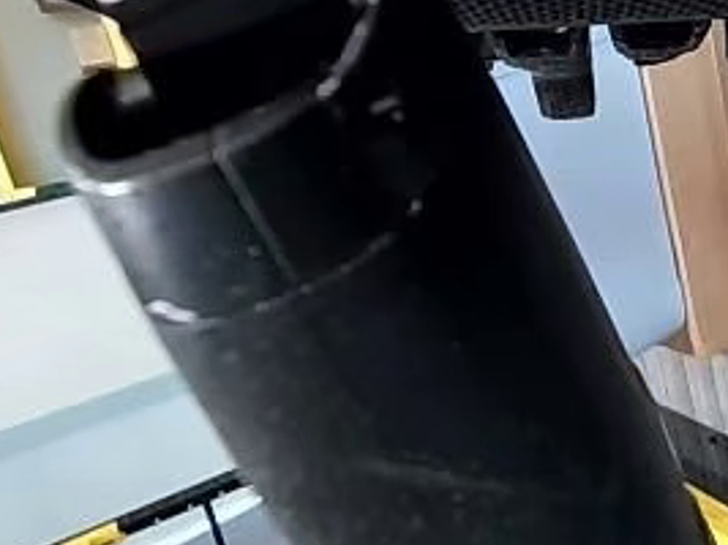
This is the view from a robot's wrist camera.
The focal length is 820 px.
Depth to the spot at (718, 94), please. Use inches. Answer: 32.4 in
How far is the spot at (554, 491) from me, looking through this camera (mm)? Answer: 66 mm
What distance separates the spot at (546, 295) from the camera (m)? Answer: 0.065 m
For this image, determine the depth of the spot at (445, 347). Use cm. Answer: 6.1 cm
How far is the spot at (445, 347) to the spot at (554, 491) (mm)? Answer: 16 mm
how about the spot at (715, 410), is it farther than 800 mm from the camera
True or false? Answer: true
